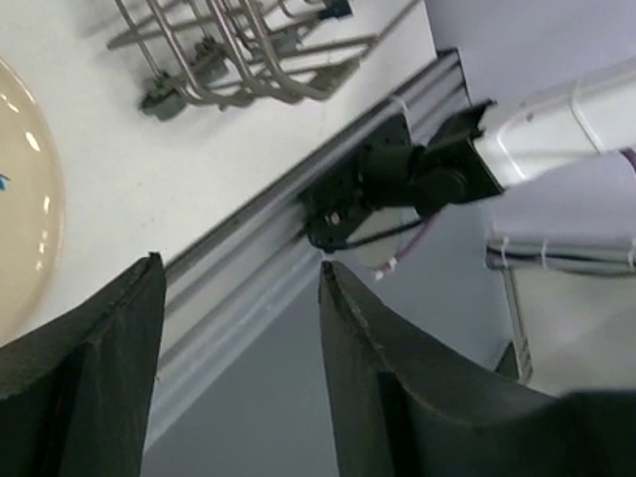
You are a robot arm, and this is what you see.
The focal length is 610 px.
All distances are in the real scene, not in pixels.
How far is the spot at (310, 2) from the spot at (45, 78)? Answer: ~238 millimeters
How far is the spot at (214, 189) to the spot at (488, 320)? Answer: ~584 millimeters
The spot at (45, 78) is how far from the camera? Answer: ~349 millimeters
